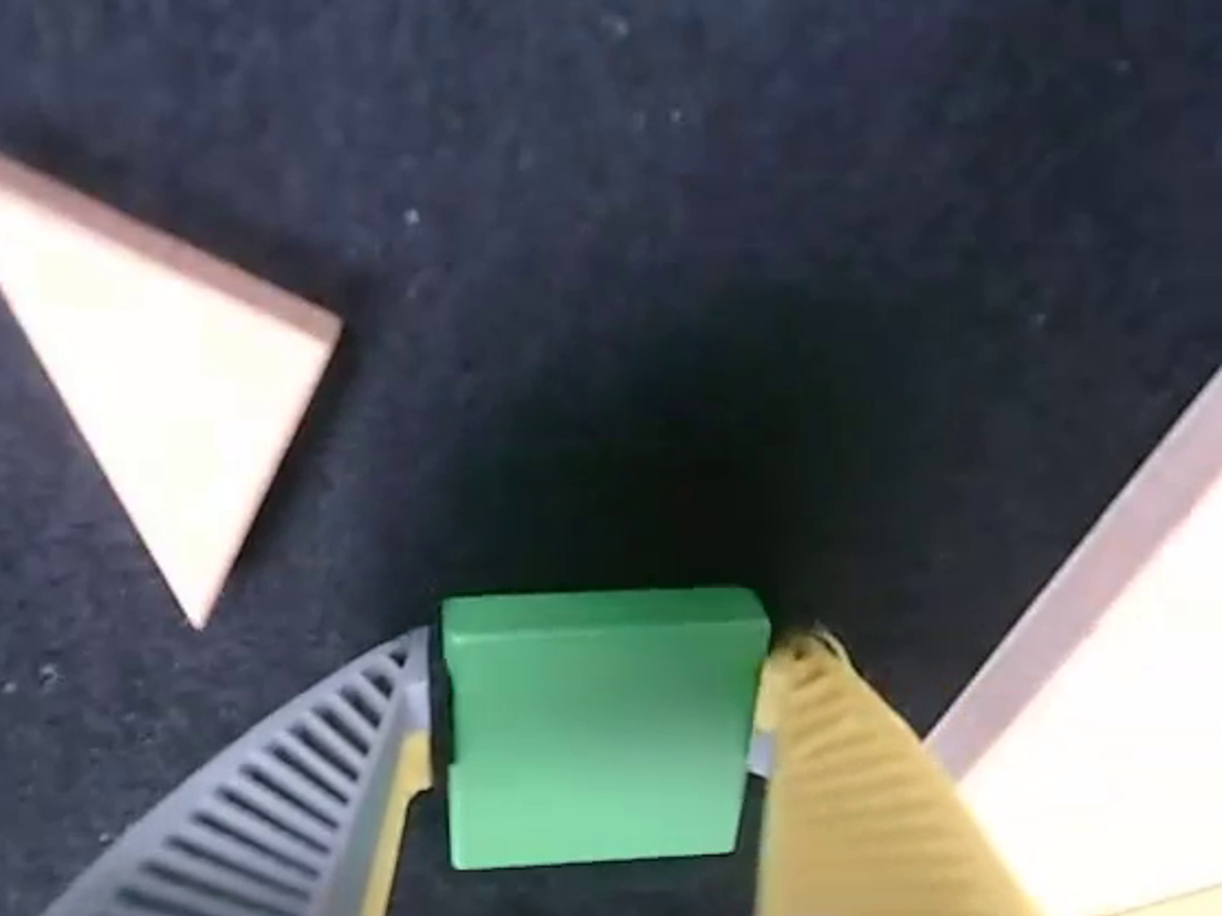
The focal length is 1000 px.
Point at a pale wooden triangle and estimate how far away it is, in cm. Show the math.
Position in the image: (146, 364)
Opposite edges: (58, 391), (254, 278)
Apparent size = √((254 − 58)² + (391 − 278)²) = 226 px
Actual size ≈ 2.0 cm
Distance = focal length × actual size ÷ apparent size = 1000 × 2.0 ÷ 226 = 8.8 cm
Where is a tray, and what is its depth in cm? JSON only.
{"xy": [1113, 652], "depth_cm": 10.7}
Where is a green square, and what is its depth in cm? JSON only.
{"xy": [595, 727], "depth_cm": 11.3}
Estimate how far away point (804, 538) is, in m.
0.106
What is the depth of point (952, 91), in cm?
8.3
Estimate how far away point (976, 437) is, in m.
0.099
